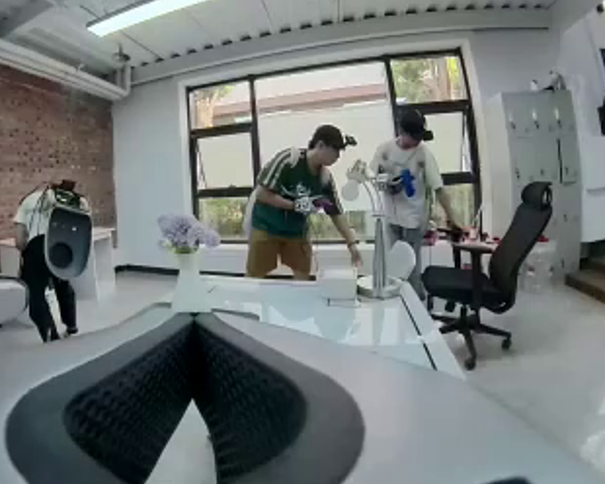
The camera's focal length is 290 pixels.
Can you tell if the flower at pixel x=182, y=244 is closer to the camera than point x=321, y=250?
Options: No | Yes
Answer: Yes
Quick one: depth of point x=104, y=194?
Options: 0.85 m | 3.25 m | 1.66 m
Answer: 3.25 m
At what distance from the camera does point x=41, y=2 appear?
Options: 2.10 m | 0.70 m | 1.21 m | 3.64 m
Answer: 1.21 m
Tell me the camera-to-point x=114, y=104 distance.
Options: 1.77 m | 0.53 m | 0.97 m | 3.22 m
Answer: 3.22 m
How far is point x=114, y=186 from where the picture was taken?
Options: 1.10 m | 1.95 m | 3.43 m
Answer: 3.43 m
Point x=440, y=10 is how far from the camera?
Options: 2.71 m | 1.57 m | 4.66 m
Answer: 2.71 m
